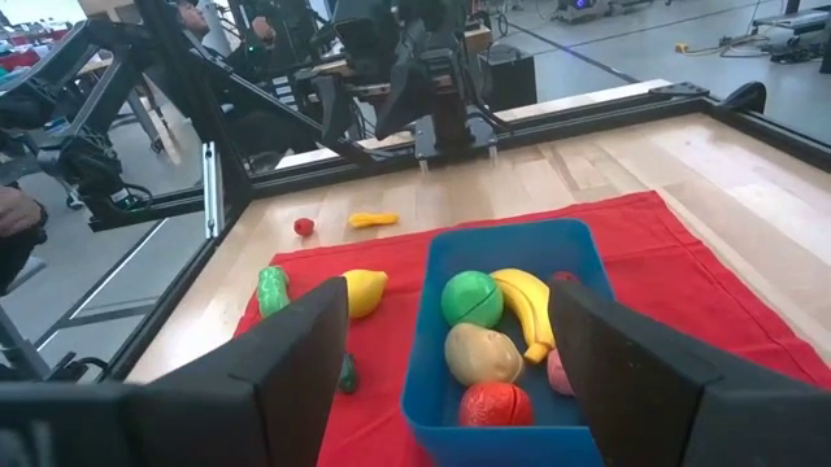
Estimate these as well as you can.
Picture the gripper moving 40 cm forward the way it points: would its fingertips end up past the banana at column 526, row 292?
yes

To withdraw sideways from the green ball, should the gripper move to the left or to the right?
left

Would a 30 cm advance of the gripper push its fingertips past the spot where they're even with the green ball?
yes

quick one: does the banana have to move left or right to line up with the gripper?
left

